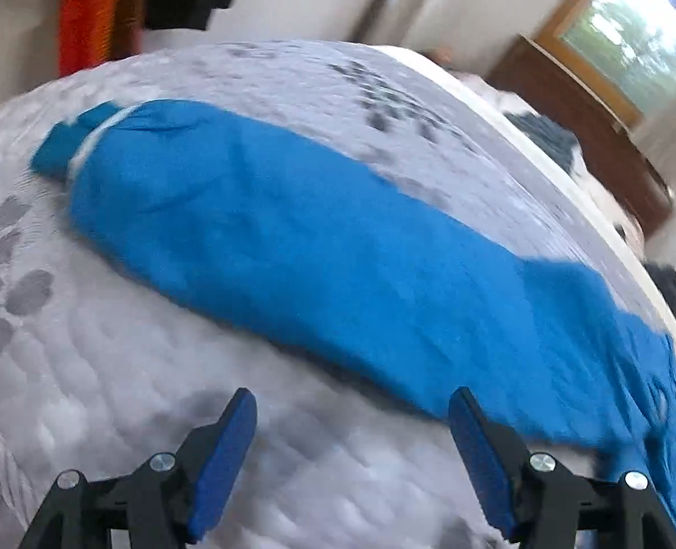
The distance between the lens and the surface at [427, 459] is 13.1 centimeters.
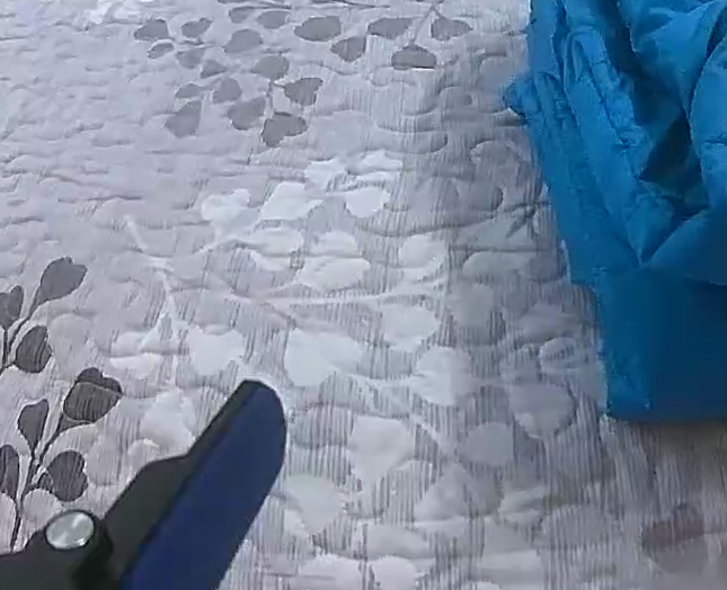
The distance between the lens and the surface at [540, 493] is 22.1 centimeters.
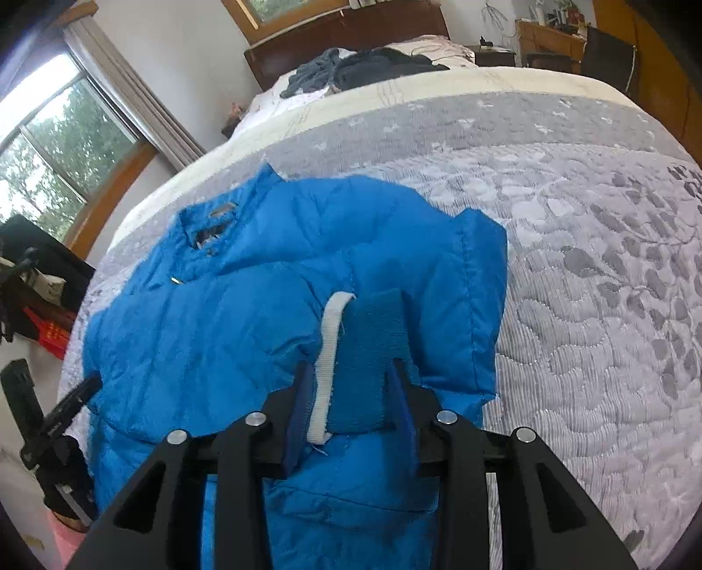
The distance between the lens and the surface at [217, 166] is 41.2 centimeters.
